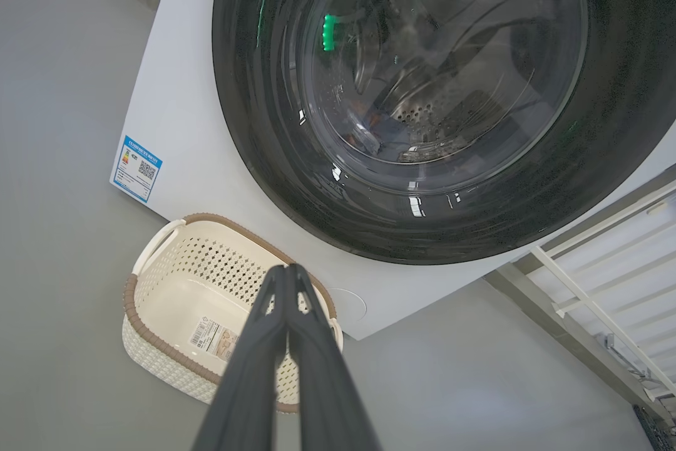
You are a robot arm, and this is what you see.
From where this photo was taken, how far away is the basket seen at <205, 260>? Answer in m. 0.519 m
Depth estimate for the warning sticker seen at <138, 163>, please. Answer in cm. 48.8 cm
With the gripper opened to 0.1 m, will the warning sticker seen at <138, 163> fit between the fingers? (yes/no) yes
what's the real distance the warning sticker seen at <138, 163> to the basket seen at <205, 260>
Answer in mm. 192 mm
